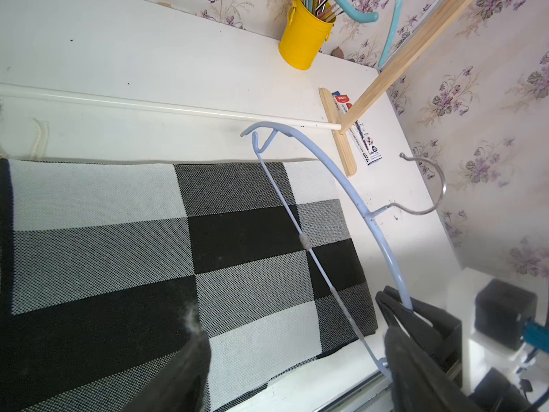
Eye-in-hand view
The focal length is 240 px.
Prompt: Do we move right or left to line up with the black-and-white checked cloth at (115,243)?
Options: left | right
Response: left

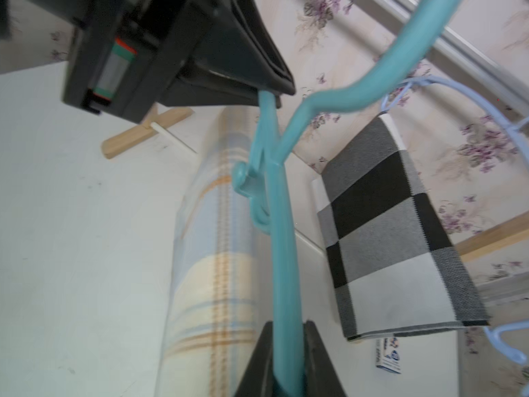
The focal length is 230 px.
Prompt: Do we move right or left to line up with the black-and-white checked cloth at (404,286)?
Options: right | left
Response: right

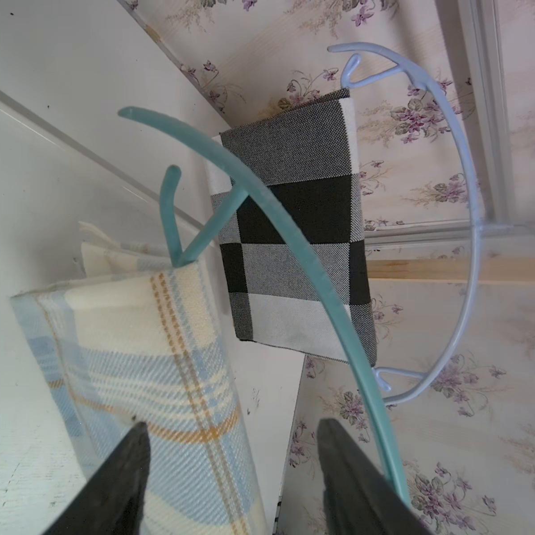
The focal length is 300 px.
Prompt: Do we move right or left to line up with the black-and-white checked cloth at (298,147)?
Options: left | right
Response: right

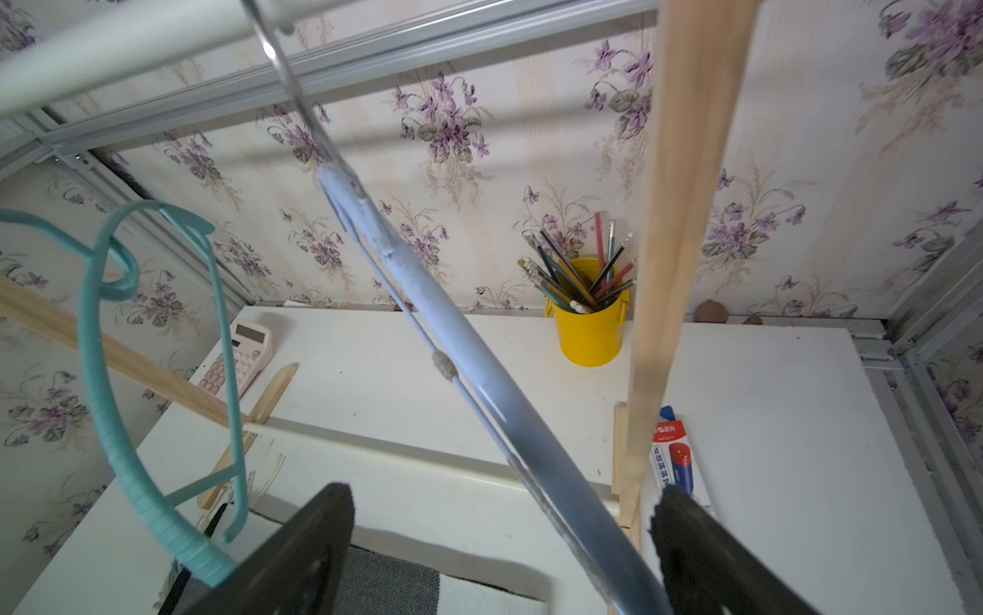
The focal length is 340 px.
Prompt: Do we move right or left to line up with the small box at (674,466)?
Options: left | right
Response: right

